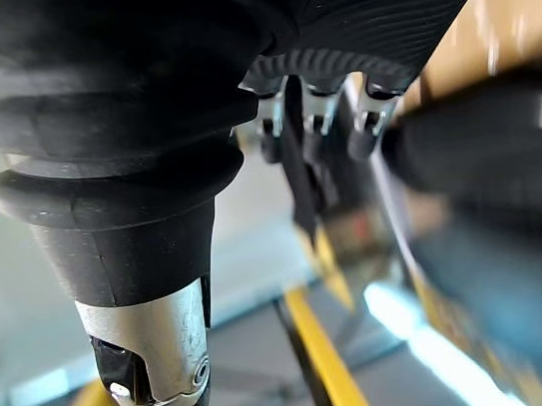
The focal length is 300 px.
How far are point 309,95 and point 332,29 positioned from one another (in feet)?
0.242

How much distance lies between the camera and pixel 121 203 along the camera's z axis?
0.061m

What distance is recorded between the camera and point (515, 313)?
0.265 m

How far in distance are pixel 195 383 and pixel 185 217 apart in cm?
6.0

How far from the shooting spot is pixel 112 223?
6.3 cm

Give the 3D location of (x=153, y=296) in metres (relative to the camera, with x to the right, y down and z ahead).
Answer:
(-0.031, 0.025, 0.080)

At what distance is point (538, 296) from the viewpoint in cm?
24.2

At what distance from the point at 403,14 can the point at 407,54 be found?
0.019 m

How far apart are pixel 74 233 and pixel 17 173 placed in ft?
0.053

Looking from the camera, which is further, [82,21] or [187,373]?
[187,373]

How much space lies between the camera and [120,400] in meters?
0.092

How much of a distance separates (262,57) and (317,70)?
19 mm

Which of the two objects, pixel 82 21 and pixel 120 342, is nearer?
pixel 82 21

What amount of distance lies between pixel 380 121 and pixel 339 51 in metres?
0.075

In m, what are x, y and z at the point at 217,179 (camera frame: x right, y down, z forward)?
(-0.012, -0.006, 0.070)

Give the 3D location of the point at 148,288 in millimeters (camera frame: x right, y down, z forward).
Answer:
(-32, 22, 79)

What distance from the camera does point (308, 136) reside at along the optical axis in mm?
172

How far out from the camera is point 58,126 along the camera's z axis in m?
0.050

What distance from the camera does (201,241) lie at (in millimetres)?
83

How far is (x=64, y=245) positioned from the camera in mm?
69

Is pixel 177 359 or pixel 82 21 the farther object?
pixel 177 359
